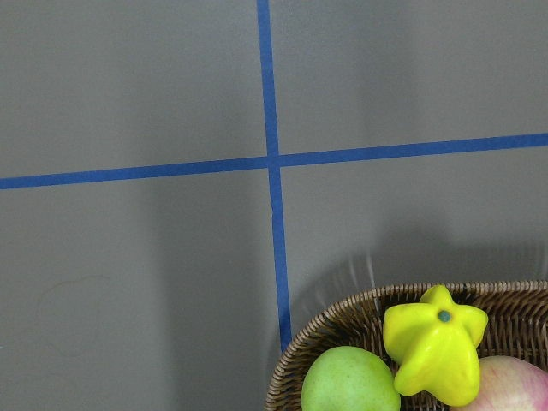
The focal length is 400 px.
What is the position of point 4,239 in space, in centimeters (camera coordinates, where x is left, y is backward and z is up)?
(24.8, -36.2, -3.2)

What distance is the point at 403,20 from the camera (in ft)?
1.036

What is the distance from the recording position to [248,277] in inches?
13.41

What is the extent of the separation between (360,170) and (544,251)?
15.9 centimetres

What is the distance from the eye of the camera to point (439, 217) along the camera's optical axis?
32.2 centimetres

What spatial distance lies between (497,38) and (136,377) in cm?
41.8

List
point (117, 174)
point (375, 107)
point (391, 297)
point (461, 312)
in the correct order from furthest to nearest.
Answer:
point (117, 174), point (375, 107), point (391, 297), point (461, 312)

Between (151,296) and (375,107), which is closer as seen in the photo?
(375,107)

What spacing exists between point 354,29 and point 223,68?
4.40 inches

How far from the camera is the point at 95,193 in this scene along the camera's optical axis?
1.149 feet

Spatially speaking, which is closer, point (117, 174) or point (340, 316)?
point (340, 316)

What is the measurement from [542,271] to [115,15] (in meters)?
0.414

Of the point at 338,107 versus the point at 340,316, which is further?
the point at 338,107

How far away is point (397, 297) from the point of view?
0.940 feet

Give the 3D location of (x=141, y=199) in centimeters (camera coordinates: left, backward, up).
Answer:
(11.6, -34.6, 0.4)

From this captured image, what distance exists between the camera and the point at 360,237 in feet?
1.081

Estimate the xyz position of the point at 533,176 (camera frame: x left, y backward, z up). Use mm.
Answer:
(-206, -313, 22)

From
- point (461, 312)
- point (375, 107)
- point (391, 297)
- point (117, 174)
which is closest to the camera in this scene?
point (461, 312)

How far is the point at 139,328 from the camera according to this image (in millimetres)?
353

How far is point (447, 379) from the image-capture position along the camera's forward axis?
0.771 feet

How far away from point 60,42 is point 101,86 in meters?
0.054

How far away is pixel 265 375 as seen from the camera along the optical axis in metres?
0.343

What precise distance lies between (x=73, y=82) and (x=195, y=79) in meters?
0.110
